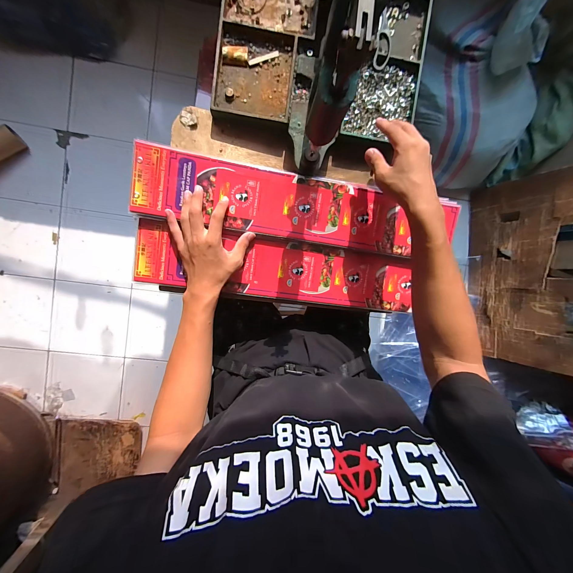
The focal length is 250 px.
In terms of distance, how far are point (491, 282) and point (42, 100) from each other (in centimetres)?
228.9

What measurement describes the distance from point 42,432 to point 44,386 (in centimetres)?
20.6

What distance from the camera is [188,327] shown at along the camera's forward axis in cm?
38.5

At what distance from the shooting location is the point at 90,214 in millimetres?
1190

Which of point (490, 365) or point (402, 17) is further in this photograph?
point (490, 365)

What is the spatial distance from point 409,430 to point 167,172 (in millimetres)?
487

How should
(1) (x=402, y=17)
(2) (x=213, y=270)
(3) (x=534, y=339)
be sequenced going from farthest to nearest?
1. (3) (x=534, y=339)
2. (1) (x=402, y=17)
3. (2) (x=213, y=270)

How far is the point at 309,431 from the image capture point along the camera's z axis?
9.47 inches

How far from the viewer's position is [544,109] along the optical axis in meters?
1.085

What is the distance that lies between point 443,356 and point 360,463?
0.225 m

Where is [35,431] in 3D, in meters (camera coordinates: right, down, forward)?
(-1.176, 0.677, 1.150)

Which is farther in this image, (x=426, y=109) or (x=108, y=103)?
(x=108, y=103)

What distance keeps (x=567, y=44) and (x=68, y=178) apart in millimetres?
2306

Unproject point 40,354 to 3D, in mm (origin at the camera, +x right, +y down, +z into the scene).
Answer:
(-1177, 327, 1173)

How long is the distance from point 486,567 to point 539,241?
4.469ft

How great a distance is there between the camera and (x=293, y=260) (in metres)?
0.461

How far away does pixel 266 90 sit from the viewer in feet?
1.417

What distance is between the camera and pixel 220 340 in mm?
556

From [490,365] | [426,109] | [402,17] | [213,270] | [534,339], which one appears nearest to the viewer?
[213,270]

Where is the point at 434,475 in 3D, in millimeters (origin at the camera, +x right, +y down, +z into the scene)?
(122, 156, 203)

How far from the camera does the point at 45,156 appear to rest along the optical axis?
111.6cm

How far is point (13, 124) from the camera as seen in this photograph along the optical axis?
109.3 cm

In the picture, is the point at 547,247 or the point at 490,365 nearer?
the point at 547,247
